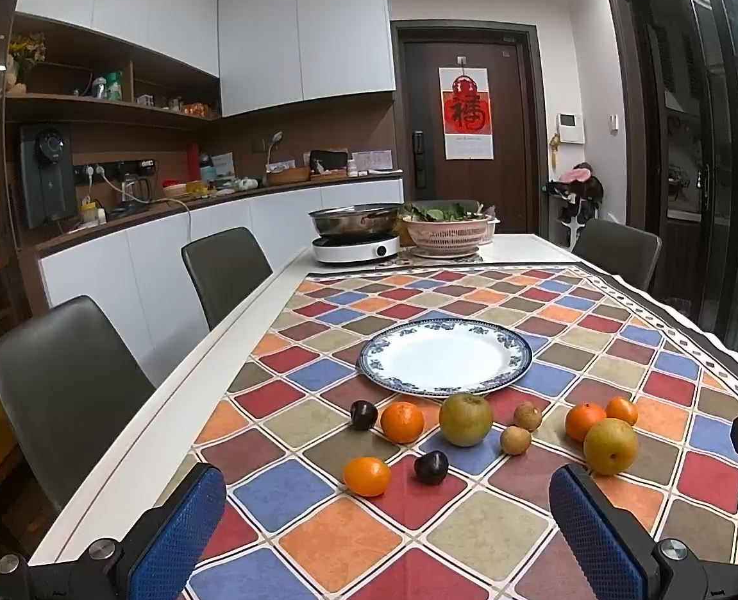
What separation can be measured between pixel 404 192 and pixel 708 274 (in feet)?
5.66

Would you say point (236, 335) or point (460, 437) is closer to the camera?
point (460, 437)

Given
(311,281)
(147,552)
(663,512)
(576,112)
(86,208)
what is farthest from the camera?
(576,112)

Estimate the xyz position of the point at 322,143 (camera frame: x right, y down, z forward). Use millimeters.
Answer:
(-294, -992, 2347)

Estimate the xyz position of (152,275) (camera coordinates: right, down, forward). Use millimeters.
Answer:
(-749, -106, 1228)

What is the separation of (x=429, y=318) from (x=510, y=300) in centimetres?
17.4

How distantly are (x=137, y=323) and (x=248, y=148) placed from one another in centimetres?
162.8

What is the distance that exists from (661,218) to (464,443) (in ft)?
7.06

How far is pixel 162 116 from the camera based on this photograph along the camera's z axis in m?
1.67

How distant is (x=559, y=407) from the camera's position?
367 millimetres

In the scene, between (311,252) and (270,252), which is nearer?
(311,252)

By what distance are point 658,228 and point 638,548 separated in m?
2.34

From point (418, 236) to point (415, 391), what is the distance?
698mm

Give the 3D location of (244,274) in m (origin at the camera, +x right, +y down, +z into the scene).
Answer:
(-0.374, -0.082, 1.151)

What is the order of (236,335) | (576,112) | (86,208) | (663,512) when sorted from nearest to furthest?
1. (663,512)
2. (236,335)
3. (86,208)
4. (576,112)

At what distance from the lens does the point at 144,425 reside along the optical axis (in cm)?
40.6

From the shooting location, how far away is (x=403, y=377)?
1.484 feet

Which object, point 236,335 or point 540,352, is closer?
point 540,352

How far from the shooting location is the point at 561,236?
7.641 feet

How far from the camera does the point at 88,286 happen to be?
907mm

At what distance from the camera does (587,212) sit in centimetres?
212.3

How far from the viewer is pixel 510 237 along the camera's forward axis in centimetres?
135.9

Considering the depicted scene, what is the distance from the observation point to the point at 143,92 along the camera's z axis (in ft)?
5.25
